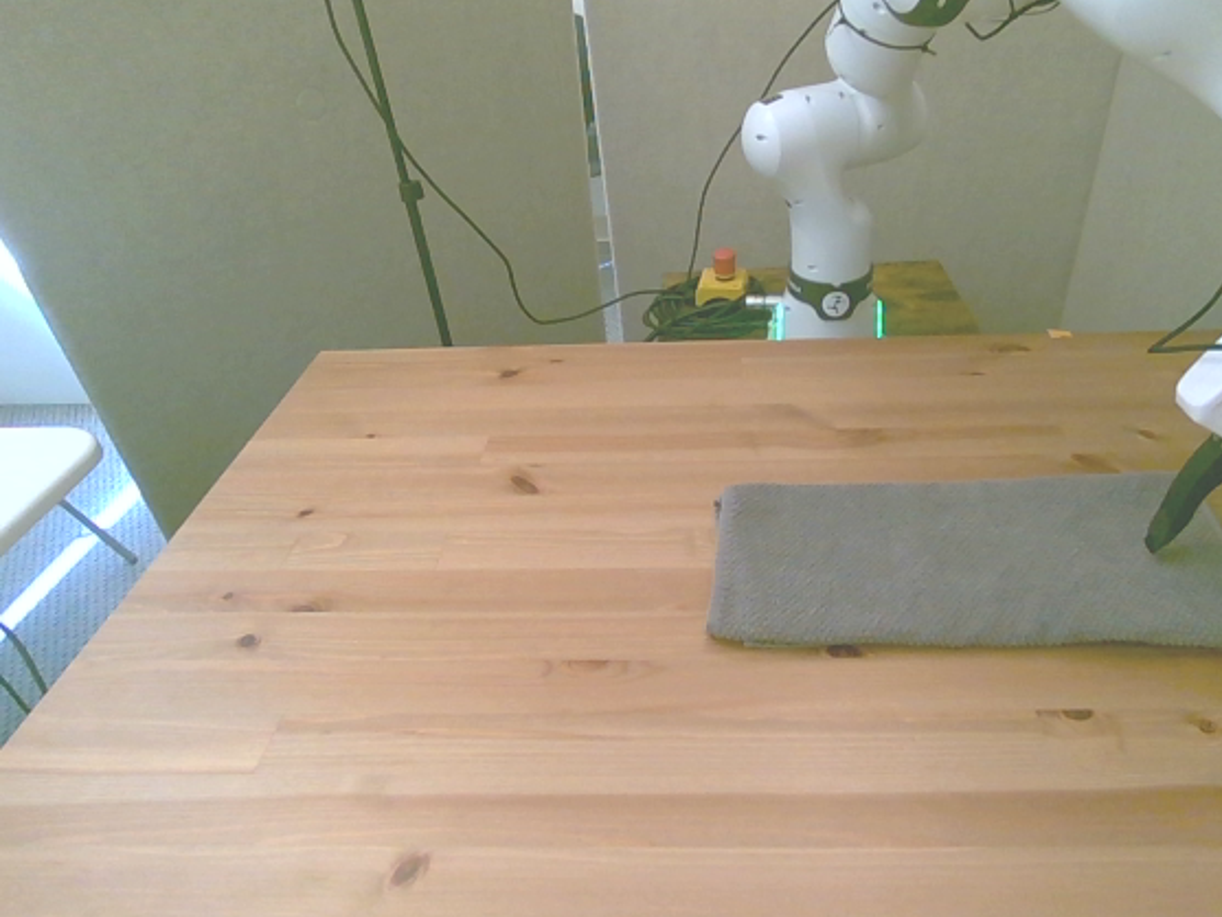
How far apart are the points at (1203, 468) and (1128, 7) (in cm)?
34.1
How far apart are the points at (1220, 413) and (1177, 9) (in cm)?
30.1
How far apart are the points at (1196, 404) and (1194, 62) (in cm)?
28.7
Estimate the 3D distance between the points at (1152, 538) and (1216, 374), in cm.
13.3
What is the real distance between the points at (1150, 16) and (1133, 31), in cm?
1.6
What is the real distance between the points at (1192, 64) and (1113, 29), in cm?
7.1
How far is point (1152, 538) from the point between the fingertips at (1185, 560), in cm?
4.4
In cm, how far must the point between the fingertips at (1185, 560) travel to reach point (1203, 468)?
8.7
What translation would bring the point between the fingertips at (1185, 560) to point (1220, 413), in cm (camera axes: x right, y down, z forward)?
-2.2, -11.1, -7.9
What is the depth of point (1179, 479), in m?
0.609
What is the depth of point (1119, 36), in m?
0.649
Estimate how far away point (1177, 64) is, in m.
0.661
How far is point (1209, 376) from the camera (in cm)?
55.9
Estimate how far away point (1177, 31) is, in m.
0.633
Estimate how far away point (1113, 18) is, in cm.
64.0
